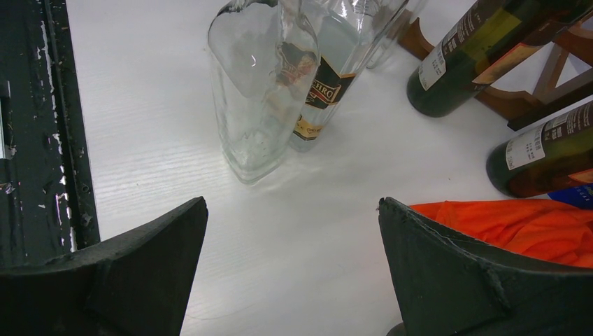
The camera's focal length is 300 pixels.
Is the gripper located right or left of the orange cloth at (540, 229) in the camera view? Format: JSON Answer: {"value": "left"}
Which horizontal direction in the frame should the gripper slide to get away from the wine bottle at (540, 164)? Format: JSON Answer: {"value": "left"}
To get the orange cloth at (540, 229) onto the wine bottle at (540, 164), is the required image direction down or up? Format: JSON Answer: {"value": "up"}
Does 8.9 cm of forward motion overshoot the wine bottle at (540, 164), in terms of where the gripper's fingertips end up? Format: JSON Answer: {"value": false}
